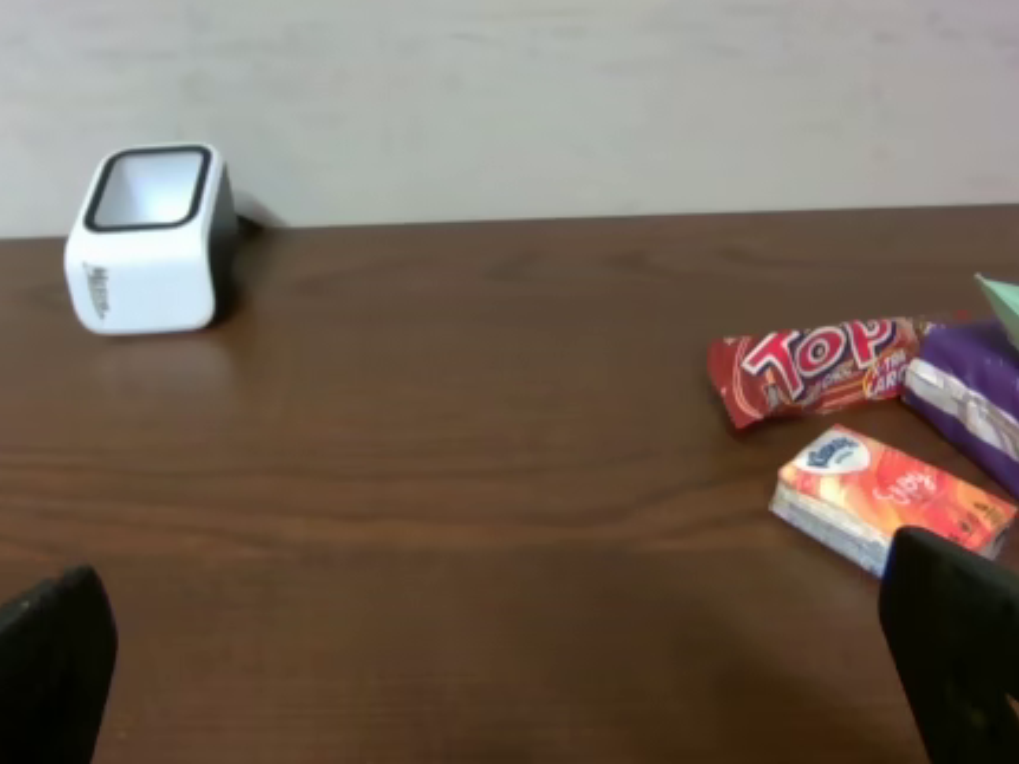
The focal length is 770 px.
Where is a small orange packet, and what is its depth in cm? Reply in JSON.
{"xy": [854, 490], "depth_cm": 29.7}
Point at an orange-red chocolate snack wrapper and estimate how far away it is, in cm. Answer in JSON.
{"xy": [793, 372], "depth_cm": 36.1}
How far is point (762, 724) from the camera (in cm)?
24.9
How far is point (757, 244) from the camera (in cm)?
56.3
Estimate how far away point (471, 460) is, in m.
0.370
